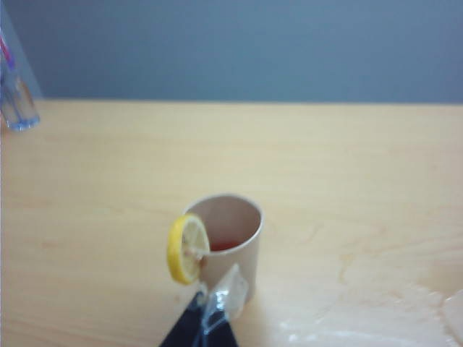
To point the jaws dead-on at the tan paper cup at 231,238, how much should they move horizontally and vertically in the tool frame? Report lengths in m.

In the gripper's own frame, pointing the fingers straight at the tan paper cup at 231,238 calls for a shift of 0.001 meters right and 0.140 meters down.

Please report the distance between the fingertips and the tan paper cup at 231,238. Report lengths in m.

It's 0.241 meters.

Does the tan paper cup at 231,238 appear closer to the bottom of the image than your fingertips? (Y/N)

N.

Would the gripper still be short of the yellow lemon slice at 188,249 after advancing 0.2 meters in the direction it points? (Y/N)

N.

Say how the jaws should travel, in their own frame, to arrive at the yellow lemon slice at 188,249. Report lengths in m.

In the gripper's own frame, the offset from the fingertips to the yellow lemon slice at 188,249 is 0.029 meters left, 0.092 meters down and 0.126 meters forward.

